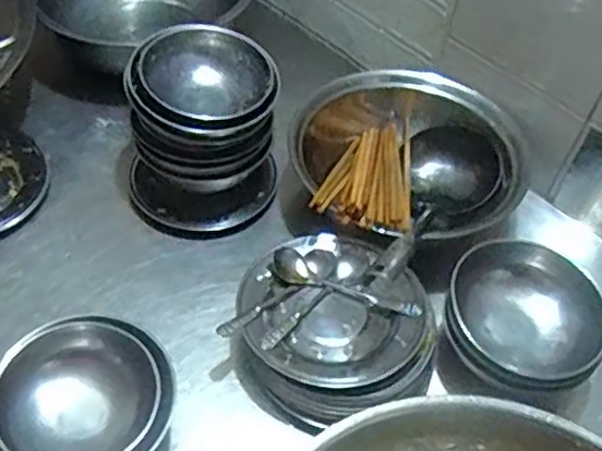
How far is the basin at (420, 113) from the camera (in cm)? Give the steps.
Edges: (302, 107), (525, 195)
Real size ≈ 28.1 cm
Size in the image = sqrt((525 - 302)^2 + (195 - 107)^2) = 240 px
Focal length ≈ 690 px
Distance from the camera = focal length * real size / size in the image = 690 * 28.1 / 240 = 80.8 cm
